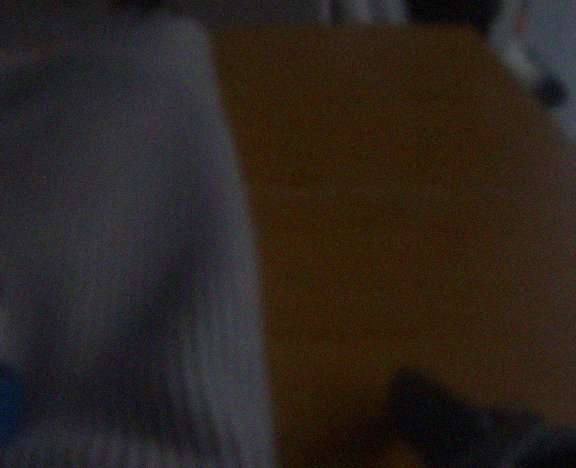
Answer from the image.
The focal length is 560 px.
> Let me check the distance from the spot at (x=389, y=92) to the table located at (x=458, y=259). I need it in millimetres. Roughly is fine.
161 mm.
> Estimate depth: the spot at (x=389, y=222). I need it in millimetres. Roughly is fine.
231 mm.
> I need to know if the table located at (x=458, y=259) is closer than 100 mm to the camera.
No.
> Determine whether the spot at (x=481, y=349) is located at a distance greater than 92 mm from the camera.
Yes.
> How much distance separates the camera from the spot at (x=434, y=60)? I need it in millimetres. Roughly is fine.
385 mm.
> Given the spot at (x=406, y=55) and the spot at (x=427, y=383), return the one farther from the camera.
The spot at (x=406, y=55).
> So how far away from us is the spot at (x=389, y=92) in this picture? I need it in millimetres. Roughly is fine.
340 mm.
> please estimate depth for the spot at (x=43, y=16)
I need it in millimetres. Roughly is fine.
874 mm.
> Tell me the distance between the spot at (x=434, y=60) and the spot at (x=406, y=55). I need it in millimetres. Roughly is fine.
21 mm.
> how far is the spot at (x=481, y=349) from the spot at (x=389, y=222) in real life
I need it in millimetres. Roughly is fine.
73 mm.
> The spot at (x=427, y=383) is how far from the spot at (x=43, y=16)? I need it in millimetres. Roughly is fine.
979 mm.
